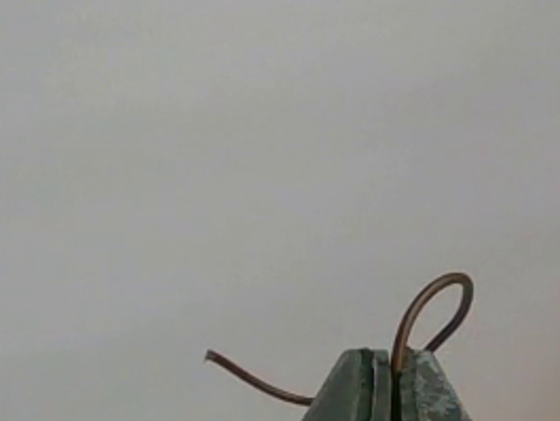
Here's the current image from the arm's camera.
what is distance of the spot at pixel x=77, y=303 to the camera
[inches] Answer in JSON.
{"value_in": 23.8}
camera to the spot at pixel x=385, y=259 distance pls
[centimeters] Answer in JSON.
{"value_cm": 76.0}
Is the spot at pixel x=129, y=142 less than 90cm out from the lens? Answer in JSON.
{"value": true}
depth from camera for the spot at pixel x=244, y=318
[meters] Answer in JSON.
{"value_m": 0.691}
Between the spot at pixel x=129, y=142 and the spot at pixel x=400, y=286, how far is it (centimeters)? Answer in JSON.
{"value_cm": 29.5}
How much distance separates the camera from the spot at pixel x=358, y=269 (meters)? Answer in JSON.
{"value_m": 0.743}
